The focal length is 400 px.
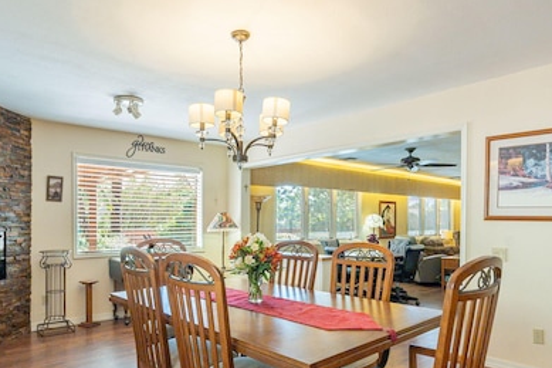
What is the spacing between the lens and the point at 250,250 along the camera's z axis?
7.49 feet

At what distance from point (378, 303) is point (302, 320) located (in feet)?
1.96

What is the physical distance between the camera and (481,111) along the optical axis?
12.0 feet

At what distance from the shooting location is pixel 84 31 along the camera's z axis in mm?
2633

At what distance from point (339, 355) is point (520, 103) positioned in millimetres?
2895

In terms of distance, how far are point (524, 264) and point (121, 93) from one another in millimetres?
3789

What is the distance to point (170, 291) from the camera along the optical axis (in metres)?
1.82

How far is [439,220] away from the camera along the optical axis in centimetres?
1138

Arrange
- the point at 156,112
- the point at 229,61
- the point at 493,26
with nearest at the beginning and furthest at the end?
the point at 493,26 → the point at 229,61 → the point at 156,112

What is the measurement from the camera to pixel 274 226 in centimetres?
722

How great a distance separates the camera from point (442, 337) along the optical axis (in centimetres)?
141

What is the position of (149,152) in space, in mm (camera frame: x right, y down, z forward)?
(-1753, -407, 5598)

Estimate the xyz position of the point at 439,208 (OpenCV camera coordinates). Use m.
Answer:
(4.49, 0.72, 11.37)

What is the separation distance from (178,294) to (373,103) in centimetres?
312

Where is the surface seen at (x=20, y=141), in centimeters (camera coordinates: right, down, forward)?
(-286, -46, 448)

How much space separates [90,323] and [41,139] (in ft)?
7.36

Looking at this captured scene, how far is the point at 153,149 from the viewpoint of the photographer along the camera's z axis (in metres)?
5.63

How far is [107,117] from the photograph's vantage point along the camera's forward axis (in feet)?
15.2

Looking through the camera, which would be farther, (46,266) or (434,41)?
(46,266)

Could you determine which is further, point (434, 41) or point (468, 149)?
point (468, 149)

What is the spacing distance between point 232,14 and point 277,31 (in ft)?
1.13

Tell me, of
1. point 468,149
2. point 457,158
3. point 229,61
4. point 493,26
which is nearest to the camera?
point 493,26

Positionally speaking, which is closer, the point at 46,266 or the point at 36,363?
the point at 36,363
